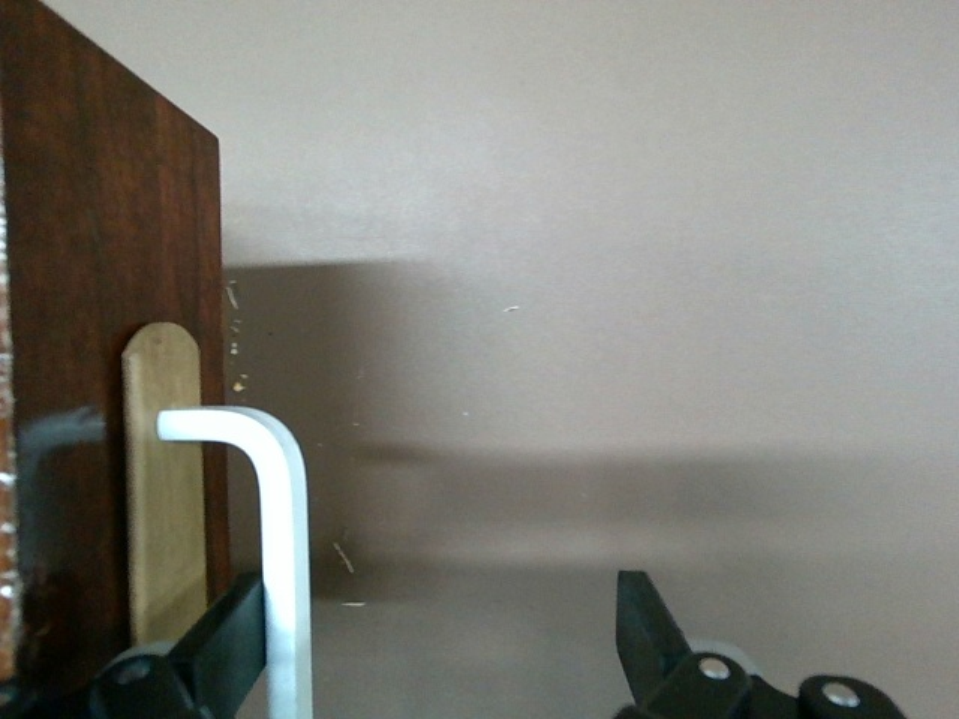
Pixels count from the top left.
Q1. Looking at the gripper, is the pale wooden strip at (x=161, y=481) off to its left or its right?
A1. The pale wooden strip at (x=161, y=481)? left.

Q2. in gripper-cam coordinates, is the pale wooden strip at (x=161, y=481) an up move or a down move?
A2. Up.

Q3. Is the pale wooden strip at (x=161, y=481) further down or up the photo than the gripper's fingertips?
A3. In the photo, the pale wooden strip at (x=161, y=481) appears further up.

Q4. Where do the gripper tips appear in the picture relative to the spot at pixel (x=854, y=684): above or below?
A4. In the picture, the gripper tips are above the spot at pixel (x=854, y=684).

